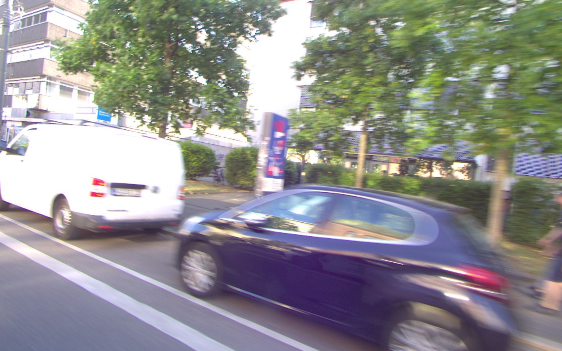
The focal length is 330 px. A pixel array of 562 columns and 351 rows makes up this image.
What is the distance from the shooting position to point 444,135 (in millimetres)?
9143

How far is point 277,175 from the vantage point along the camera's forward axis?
34.0 feet

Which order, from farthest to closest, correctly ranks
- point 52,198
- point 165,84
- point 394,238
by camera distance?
point 165,84 → point 52,198 → point 394,238

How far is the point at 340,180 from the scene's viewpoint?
13797mm

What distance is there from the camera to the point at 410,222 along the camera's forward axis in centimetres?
279

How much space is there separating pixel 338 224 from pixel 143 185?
13.4ft

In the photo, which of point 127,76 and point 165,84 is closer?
point 127,76

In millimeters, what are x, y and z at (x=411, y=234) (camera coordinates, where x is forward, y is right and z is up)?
(2557, 1040, -455)

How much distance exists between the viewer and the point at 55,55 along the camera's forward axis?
12.2 m

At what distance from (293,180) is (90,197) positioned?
15.8m

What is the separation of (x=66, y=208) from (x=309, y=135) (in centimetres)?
772

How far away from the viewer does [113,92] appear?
11217 mm

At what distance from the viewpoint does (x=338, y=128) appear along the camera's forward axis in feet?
37.0

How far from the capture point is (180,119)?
626 inches

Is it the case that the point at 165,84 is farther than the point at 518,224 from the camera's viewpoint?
Yes

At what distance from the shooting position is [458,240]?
2542mm

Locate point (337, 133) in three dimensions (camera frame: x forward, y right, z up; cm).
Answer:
(1177, 207, 145)

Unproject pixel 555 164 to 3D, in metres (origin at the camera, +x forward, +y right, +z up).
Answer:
(17.08, 14.93, 0.60)

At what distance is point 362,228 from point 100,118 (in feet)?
76.6

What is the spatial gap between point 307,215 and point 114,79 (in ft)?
30.1

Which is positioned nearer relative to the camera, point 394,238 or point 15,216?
point 394,238

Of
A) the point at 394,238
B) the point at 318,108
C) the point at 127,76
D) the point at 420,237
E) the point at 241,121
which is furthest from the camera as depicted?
the point at 241,121

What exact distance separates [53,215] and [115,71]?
24.6ft
